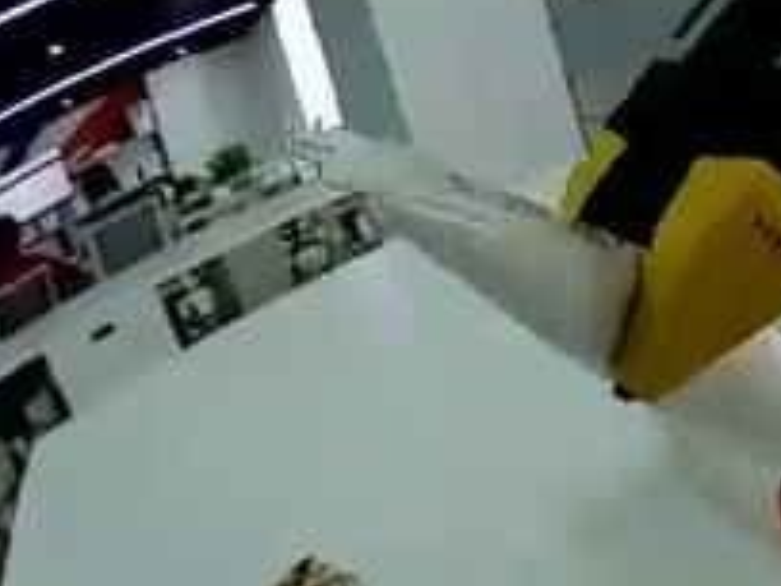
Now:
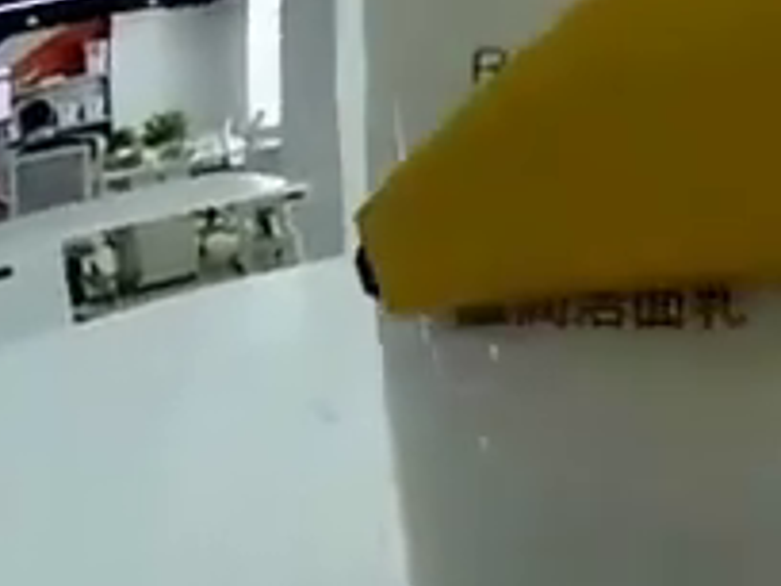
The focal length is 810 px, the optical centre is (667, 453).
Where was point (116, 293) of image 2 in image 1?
[218, 323]
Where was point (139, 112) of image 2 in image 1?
[198, 156]
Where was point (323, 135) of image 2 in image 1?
[388, 126]
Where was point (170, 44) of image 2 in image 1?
[211, 85]
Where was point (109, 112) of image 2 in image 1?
[168, 165]
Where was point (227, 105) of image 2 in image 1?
[284, 125]
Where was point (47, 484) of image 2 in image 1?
[198, 481]
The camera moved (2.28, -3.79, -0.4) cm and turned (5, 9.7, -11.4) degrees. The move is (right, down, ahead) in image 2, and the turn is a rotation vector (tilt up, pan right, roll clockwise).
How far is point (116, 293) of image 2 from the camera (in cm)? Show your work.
Match in image 1: (218, 323)
Lens distortion: too large to triangulate
Depth ≈ 349.3 cm
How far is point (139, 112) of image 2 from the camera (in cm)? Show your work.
Match in image 1: (198, 156)
Lens distortion: too large to triangulate
Depth ≈ 424.7 cm
